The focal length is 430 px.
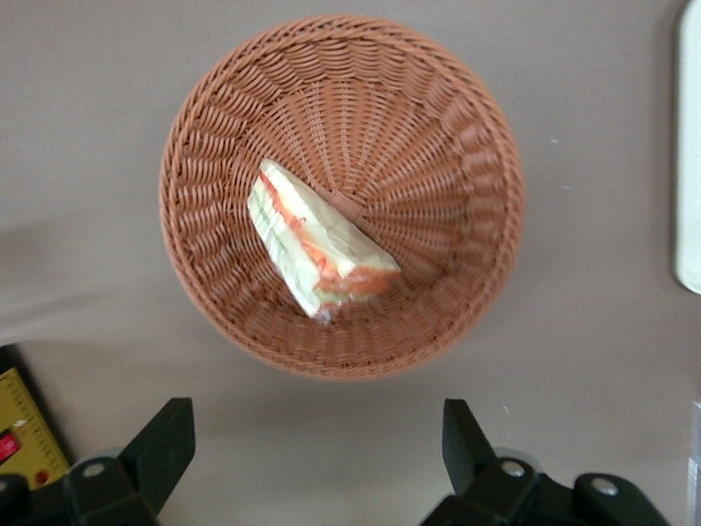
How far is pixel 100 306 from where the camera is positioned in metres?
0.434

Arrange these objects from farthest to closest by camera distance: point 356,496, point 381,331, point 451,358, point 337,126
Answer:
point 356,496 > point 451,358 > point 381,331 > point 337,126

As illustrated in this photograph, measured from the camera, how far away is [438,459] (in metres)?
0.476

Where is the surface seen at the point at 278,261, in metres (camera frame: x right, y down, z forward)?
(-0.055, -0.005, 0.312)

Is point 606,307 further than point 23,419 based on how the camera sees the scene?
No

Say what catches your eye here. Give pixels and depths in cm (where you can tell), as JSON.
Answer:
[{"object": "sandwich", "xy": [317, 246], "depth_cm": 29.4}, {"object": "cream tray", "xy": [690, 163]}, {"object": "round wicker basket", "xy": [459, 121], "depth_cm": 33.8}]

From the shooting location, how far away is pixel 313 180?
0.372m

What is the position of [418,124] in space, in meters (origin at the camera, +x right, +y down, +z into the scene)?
(0.056, -0.122, 0.360)

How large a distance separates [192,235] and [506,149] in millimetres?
266

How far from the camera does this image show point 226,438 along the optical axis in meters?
0.478

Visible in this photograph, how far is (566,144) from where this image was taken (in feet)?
1.212

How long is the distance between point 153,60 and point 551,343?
45.5 cm

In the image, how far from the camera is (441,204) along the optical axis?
377 millimetres

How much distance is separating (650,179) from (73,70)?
1.689ft

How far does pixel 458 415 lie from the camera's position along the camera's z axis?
5.13 inches

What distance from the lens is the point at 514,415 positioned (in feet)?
1.493

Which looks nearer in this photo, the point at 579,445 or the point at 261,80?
the point at 261,80

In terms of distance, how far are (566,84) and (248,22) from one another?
27.2 centimetres
